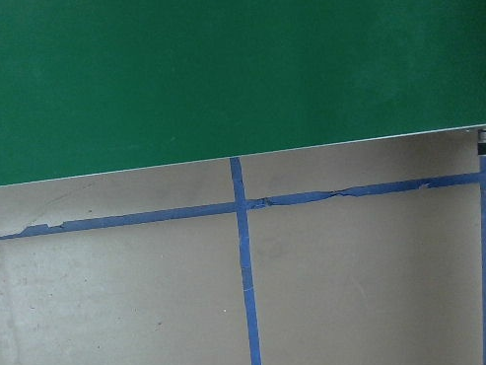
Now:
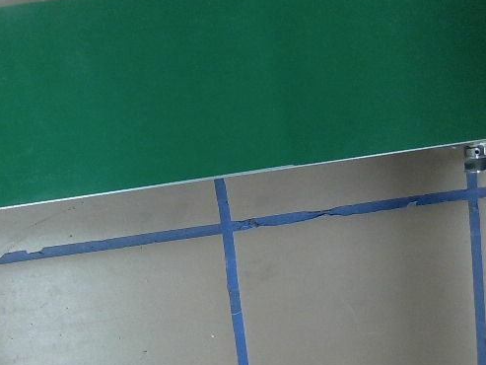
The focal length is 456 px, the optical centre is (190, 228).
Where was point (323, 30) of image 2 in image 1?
[342, 11]
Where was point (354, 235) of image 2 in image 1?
[366, 215]
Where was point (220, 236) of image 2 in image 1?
[234, 214]
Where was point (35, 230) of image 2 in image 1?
[56, 205]
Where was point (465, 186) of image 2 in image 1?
[478, 170]
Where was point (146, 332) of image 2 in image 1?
[161, 306]
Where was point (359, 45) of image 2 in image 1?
[377, 27]
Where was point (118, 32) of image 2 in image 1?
[140, 11]
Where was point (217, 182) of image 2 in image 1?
[232, 161]
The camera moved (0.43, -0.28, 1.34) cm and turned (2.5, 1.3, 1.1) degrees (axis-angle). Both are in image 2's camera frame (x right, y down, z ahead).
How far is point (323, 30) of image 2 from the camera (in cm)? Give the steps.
In image 1: (342, 11)
Lens distortion: small
Corrected for the turn = (342, 11) rotated by (-2.5, -1.3, -1.1) degrees = (324, 34)
Parallax in y = 34 - 30 = 4 px, too small to triangulate
Estimated depth ~ 35.1 cm
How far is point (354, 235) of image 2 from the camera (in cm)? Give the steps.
In image 1: (366, 215)
Lens distortion: small
Corrected for the turn = (366, 215) rotated by (-2.5, -1.3, -1.1) degrees = (354, 232)
Parallax in y = 232 - 235 = -3 px, too small to triangulate
Estimated depth ~ 44.2 cm
